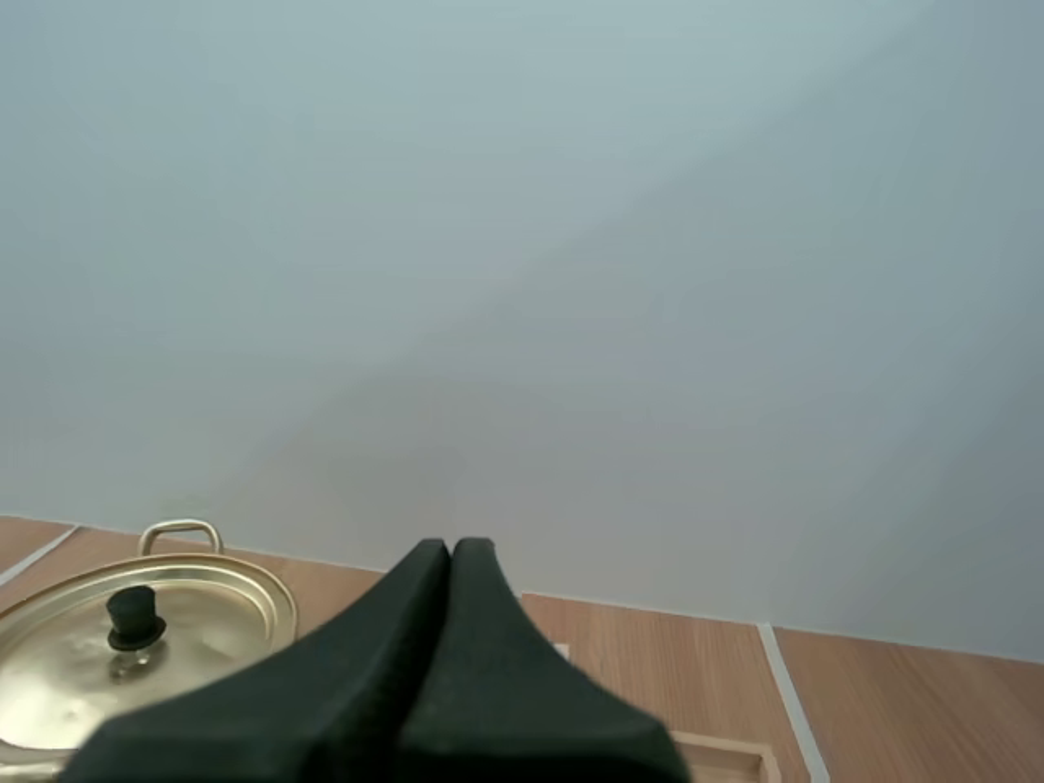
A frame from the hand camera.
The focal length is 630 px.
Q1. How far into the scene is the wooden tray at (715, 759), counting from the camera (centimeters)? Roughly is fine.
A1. 37 centimeters

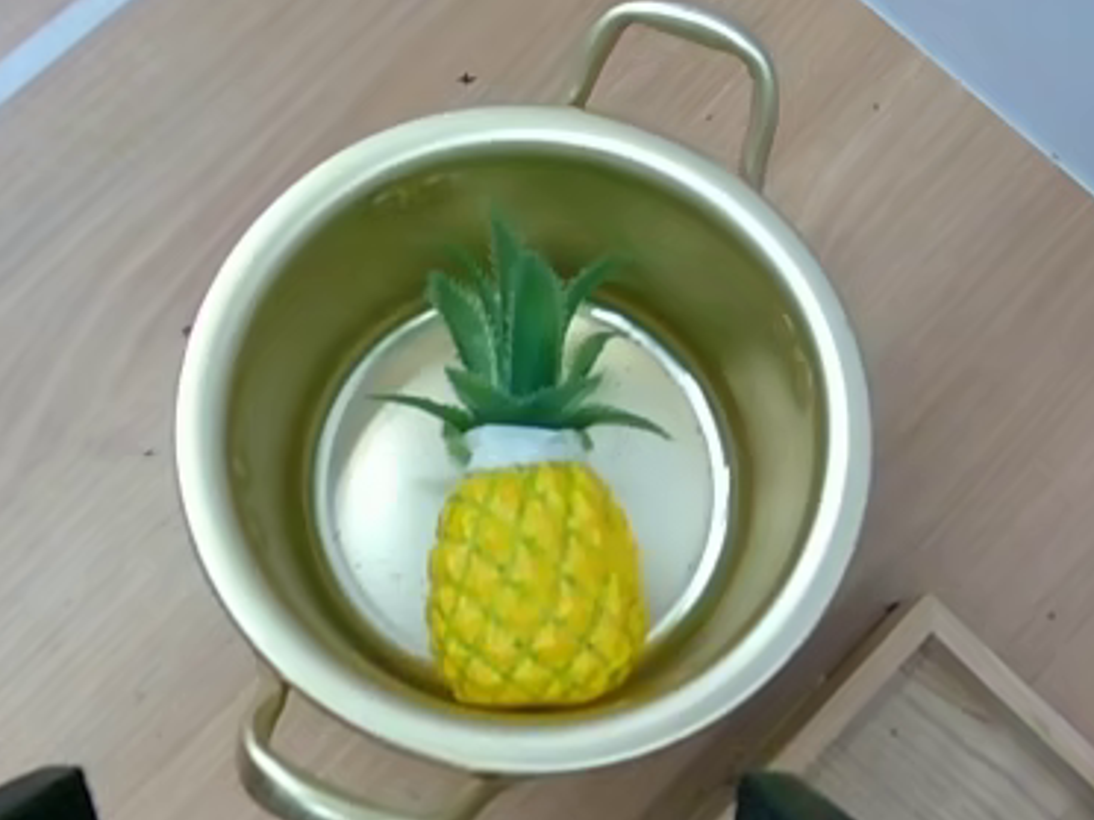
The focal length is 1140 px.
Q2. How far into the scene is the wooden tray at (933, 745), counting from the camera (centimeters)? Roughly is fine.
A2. 32 centimeters

